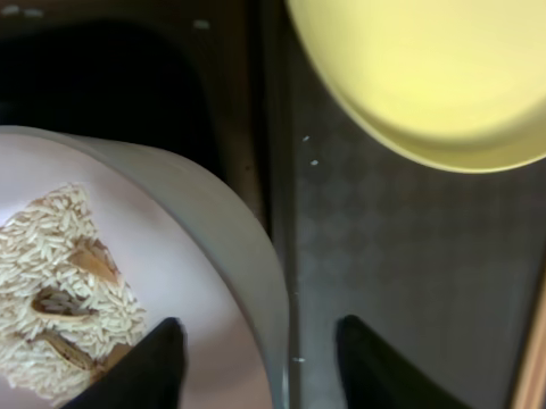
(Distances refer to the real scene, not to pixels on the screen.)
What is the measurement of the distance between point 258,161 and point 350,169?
0.044 meters

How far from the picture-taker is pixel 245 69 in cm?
15.2

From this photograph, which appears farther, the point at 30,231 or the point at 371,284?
the point at 371,284

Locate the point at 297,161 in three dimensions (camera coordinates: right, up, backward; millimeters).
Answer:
(11, 19, -165)

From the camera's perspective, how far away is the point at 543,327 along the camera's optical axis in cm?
22.0

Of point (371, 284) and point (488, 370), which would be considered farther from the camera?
point (488, 370)

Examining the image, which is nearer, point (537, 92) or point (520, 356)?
point (537, 92)

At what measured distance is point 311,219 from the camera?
0.563ft

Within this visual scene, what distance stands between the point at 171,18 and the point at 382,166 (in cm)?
11.2

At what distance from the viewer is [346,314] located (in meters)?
0.185

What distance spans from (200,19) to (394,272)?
0.146m

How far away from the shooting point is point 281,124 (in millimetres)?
160

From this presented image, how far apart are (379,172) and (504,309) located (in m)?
0.115

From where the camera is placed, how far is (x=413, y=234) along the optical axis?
18.8cm

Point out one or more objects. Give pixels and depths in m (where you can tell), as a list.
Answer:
- rice (27,273): 0.116 m
- white bowl (197,227)

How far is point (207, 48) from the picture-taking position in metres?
0.146

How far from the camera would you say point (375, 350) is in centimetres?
7.4

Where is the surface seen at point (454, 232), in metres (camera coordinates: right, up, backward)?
(0.093, -0.014, -0.194)
